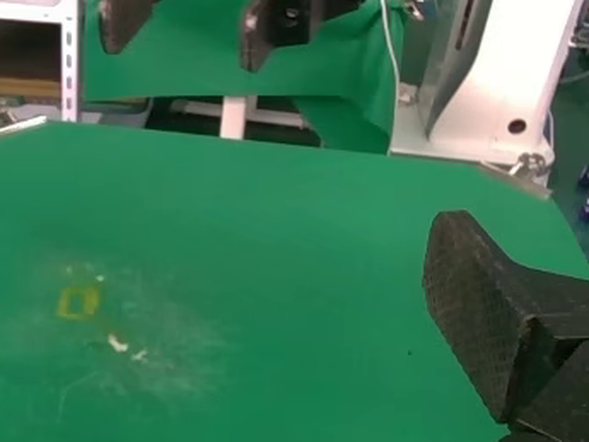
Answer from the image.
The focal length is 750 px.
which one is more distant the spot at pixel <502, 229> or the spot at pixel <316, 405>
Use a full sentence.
Of the spot at pixel <502, 229> and the spot at pixel <316, 405>, the one with the larger depth is the spot at pixel <502, 229>.

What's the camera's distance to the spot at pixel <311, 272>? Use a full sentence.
The depth at the spot at pixel <311, 272> is 651 mm.

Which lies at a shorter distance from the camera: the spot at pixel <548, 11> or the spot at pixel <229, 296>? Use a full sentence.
Comparing the spot at pixel <548, 11> and the spot at pixel <229, 296>, the smaller distance from the camera belongs to the spot at pixel <229, 296>.

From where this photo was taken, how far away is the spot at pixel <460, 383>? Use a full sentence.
From the lens, the spot at pixel <460, 383> is about 580 mm away.

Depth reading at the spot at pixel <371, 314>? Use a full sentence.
In this image, the depth of the spot at pixel <371, 314> is roughly 621 mm.

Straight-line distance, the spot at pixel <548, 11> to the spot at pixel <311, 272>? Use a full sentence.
A string stretched from the spot at pixel <548, 11> to the spot at pixel <311, 272> would measure 1424 mm.

